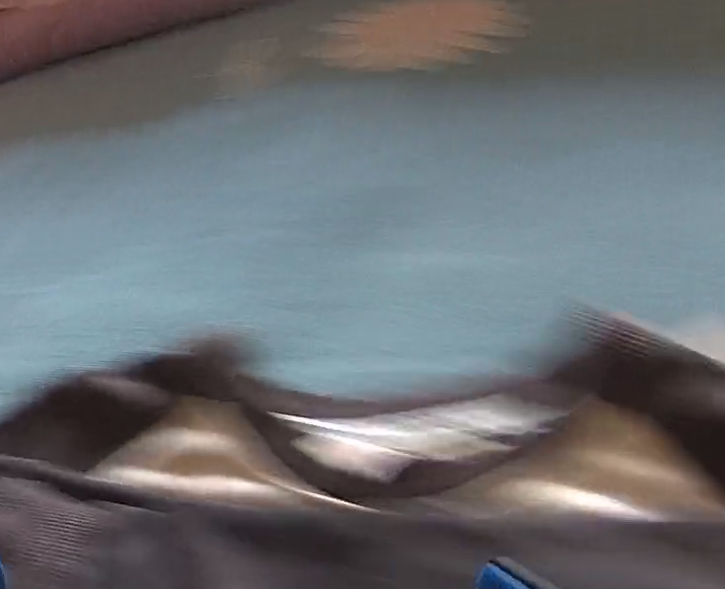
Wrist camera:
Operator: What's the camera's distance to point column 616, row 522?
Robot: Its depth is about 184 millimetres.
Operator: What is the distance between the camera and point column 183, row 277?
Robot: Its depth is about 355 millimetres.
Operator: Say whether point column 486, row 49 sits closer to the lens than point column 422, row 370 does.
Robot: no
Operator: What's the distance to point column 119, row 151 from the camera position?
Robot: That's 513 millimetres.
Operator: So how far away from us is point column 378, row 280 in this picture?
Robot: Point column 378, row 280 sits about 310 millimetres away.
